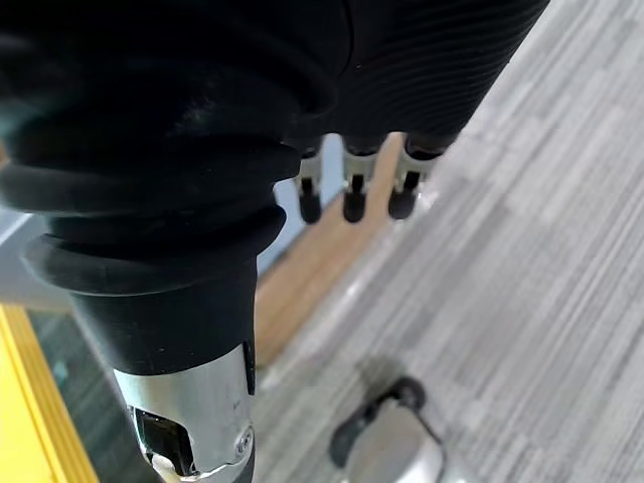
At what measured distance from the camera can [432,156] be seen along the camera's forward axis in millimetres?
121

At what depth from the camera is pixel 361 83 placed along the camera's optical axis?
0.217 ft

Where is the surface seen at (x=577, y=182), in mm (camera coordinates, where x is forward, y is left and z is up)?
(524, -460, 126)

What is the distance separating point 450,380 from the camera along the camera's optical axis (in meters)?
0.487

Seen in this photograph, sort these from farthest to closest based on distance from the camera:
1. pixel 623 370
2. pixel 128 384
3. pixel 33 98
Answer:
pixel 623 370, pixel 128 384, pixel 33 98

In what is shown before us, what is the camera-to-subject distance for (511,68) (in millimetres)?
621

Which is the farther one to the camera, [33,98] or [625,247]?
[625,247]

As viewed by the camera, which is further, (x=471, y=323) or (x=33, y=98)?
(x=471, y=323)

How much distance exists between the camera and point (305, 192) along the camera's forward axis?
0.522ft

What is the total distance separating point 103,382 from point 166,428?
64.7 centimetres

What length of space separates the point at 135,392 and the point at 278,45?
0.264ft

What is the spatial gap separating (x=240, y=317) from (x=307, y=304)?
49.1cm

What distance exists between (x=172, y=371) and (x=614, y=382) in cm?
61.0

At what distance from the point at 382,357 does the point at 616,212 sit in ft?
1.495

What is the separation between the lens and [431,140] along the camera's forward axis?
0.310 ft

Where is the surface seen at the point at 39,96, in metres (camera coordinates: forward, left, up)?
(0.040, 0.037, 0.021)

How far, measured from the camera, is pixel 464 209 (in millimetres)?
561

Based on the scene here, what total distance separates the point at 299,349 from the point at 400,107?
509 mm

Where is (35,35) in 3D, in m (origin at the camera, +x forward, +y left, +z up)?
(0.035, 0.033, 0.026)

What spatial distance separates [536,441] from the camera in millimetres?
431

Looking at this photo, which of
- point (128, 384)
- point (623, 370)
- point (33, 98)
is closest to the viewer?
point (33, 98)

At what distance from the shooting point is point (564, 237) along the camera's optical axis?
0.504 m
